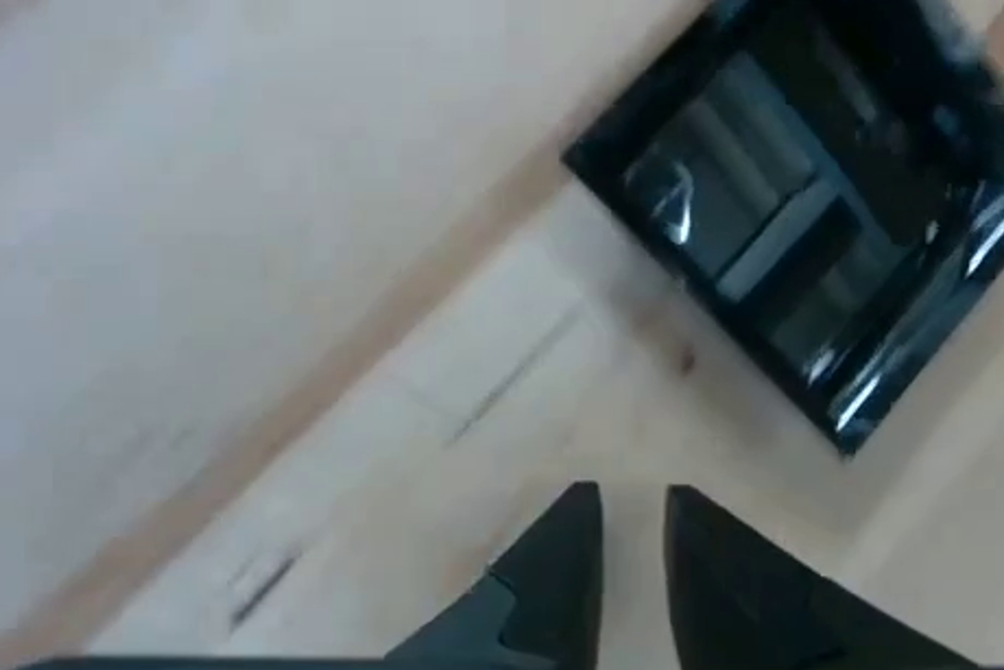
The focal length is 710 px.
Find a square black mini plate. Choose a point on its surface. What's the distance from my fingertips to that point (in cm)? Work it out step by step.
Where the fingertips would meet: pixel (646, 522), depth ≈ 11.0 cm
Square black mini plate: pixel (817, 160), depth ≈ 10.8 cm
Forward = object depth − fingertip depth = 10.8 − 11.0 = -0.2 cm
Right of the fingertips ≈ 2.6 cm
Down from the fingertips ≈ -5.6 cm
Straight-line distance = √(forward² + right² + down²) = √((-0.2)² + 2.6² + (-5.6)²) = 6.2 cm
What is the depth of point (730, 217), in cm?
10.4
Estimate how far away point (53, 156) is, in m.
0.085
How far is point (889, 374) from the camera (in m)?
0.109
